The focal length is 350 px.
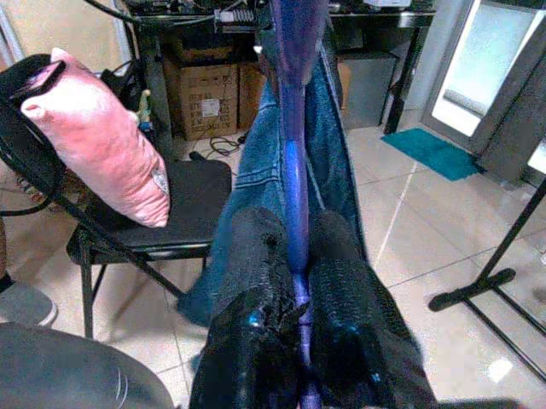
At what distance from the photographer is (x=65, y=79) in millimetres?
641

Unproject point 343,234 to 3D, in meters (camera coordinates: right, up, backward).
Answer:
(0.016, -0.009, -0.080)

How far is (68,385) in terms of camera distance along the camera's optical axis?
294mm

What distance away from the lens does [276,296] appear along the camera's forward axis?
0.063 metres

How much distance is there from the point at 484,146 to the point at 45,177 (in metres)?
1.567

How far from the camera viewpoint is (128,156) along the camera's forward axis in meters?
0.707

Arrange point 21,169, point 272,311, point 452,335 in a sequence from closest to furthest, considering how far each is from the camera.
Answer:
1. point 272,311
2. point 21,169
3. point 452,335

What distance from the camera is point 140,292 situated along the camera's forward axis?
108.9 centimetres

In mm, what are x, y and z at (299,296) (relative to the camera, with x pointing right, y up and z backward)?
(6, -21, -72)

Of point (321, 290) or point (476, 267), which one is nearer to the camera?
point (321, 290)

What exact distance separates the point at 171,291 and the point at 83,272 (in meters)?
0.203

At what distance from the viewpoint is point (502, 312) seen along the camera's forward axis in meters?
1.021

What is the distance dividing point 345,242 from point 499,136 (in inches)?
64.14

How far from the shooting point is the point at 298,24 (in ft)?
0.206

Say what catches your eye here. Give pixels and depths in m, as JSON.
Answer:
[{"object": "purple bar", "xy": [294, 195], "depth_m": 0.080}, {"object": "pink cushion", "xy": [101, 141], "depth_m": 0.657}]

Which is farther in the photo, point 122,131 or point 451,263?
point 451,263

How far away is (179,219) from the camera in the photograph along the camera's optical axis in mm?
853

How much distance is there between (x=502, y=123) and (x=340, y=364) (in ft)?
5.441
